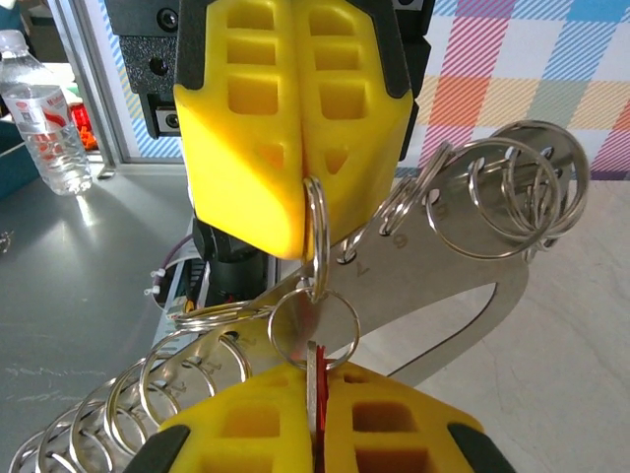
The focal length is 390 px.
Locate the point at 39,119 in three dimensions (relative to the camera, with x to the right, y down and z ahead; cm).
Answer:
(-37.3, -16.3, 52.9)

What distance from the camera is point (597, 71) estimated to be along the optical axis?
2.106ft

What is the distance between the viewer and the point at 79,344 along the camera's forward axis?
1.342ft

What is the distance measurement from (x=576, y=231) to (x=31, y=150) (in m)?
0.829

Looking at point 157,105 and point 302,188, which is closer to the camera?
point 302,188

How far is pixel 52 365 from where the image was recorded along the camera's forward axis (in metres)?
0.390

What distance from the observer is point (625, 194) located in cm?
68.0

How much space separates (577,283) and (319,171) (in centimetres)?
56.5

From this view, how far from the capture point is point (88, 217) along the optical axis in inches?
22.53

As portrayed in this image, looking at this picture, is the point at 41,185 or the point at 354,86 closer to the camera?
the point at 354,86

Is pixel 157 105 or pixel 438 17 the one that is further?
pixel 438 17

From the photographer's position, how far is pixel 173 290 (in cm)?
47.5

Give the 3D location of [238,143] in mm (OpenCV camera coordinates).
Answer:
(-13, -18, 72)

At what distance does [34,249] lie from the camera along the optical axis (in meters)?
0.513

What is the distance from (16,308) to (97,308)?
0.091 meters

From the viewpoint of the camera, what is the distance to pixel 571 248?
1.841 ft

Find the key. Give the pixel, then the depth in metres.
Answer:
[312,384], 0.075 metres
